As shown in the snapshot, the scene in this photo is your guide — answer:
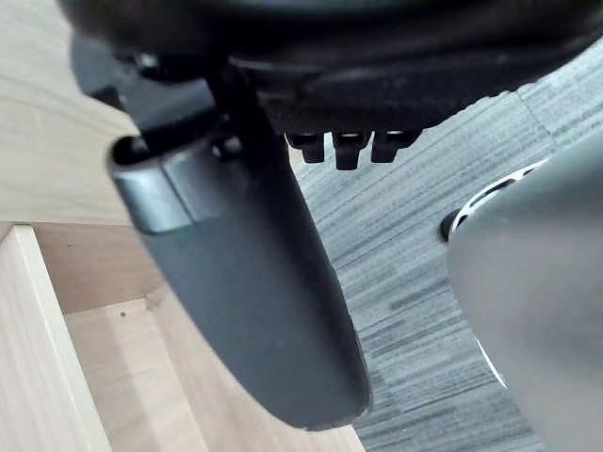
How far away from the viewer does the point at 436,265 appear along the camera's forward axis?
56.2 cm

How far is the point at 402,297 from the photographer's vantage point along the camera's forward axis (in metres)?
0.588

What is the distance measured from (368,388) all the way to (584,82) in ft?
2.166

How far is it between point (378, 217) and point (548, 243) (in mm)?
511

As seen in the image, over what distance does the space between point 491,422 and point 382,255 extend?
0.362 meters

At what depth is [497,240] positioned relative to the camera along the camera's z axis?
0.123m

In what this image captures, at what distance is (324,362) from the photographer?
0.067m

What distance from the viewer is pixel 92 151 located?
0.298 m

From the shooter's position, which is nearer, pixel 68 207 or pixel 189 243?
pixel 189 243

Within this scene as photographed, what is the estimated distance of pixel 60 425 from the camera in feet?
0.902

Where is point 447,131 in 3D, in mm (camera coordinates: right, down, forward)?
(273, -185, 554)

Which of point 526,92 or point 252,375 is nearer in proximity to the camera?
point 252,375

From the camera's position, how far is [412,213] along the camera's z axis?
580 mm

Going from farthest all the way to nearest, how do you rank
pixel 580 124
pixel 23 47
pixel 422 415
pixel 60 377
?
pixel 422 415 → pixel 580 124 → pixel 60 377 → pixel 23 47

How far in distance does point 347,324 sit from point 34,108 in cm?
31.2

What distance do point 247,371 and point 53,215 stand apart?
1.255 ft

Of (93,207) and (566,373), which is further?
(93,207)

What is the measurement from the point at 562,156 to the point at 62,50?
32.8 centimetres

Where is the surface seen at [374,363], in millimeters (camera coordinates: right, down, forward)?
(147, 293, 612)

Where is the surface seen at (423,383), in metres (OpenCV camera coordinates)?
(0.236, 0.316, 0.573)

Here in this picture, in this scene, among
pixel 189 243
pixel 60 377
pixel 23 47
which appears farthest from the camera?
pixel 60 377

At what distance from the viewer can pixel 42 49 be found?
0.210 meters

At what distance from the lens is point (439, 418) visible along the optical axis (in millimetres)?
560
